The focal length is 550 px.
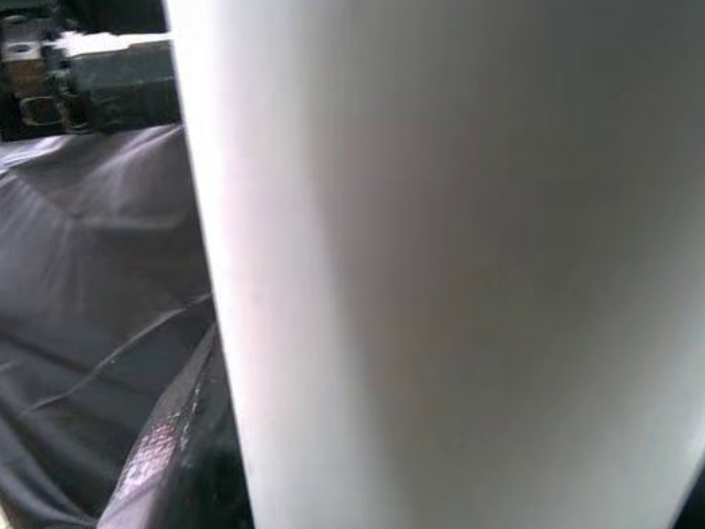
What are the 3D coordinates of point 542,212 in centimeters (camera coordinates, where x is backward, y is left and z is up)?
(-4.9, -1.8, 0.5)

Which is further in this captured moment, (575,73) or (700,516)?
(700,516)

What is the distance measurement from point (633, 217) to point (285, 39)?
0.116 ft

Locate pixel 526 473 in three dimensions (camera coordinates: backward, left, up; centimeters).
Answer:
(-6.3, -2.0, -2.4)

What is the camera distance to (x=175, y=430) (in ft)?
0.213

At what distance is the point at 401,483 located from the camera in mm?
65

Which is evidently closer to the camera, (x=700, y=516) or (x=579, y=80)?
(x=579, y=80)

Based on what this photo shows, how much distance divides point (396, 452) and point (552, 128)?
0.039 meters

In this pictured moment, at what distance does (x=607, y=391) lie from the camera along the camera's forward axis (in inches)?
2.26

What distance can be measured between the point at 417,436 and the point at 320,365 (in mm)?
14

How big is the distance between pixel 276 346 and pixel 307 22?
3.4 centimetres

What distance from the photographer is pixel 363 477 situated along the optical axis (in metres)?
0.065

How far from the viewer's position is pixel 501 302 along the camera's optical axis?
0.054 m

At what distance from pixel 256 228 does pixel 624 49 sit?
38 millimetres

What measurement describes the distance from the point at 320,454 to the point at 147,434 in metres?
0.020

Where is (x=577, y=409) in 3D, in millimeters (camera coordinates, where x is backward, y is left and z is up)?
(-59, -24, -16)

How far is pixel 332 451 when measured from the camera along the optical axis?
0.064 metres

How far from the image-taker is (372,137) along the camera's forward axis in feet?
0.159

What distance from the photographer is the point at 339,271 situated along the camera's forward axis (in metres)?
0.055

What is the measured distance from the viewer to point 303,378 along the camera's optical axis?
6.1 centimetres
